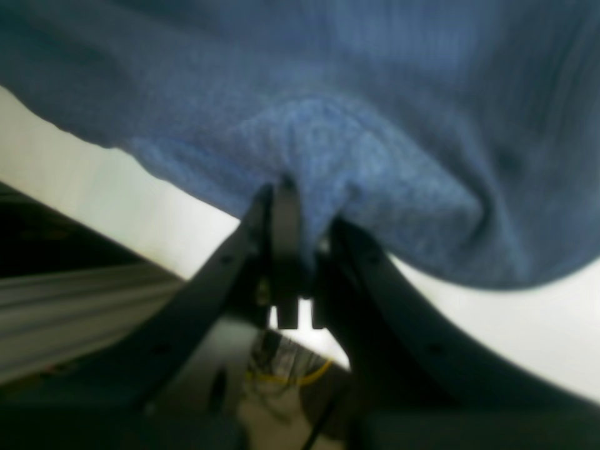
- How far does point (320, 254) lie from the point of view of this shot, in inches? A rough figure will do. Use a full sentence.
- The distance from the camera to point (320, 254) is 4 inches.
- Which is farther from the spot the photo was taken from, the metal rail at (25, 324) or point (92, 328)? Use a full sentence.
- From the camera's viewpoint, the farther of the metal rail at (25, 324) and point (92, 328) is point (92, 328).
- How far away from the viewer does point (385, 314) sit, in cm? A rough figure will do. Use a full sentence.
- Point (385, 314) is at a depth of 6 centimetres.
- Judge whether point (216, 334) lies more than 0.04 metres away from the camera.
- Yep.
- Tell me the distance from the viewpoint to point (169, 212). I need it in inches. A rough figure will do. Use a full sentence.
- Point (169, 212) lies at roughly 10 inches from the camera.
